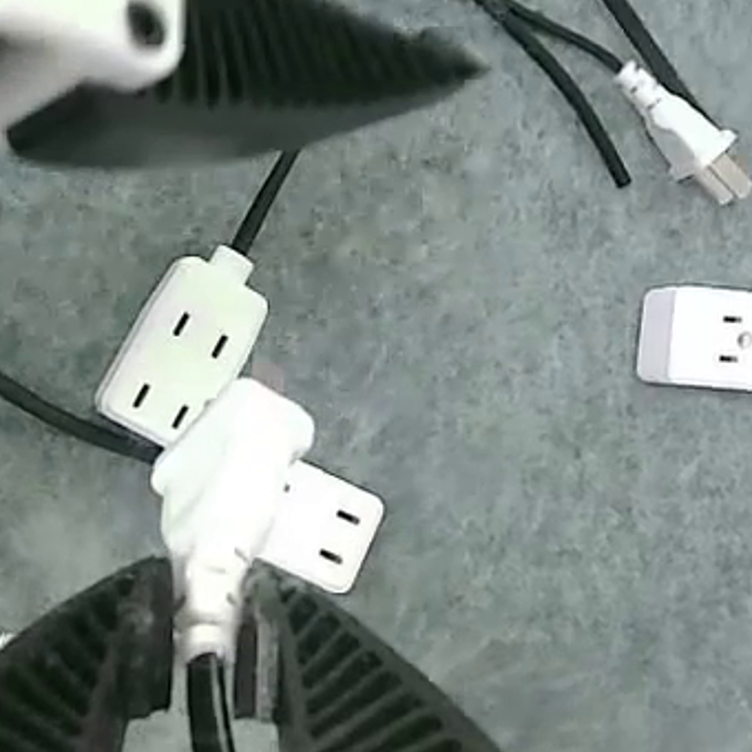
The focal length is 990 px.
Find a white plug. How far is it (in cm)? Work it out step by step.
Pixel: (711, 339)
Opposite edges: (727, 387), (736, 290)
Apparent span = √((736 - 727)² + (387 - 290)²) = 97 px
Real span ≈ 2.9 cm
Depth = focal length · real span / apparent span = 990 · 2.9 / 97 = 29.6 cm
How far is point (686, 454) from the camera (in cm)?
32.5
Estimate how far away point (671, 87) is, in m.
0.307
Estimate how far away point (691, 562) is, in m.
0.329
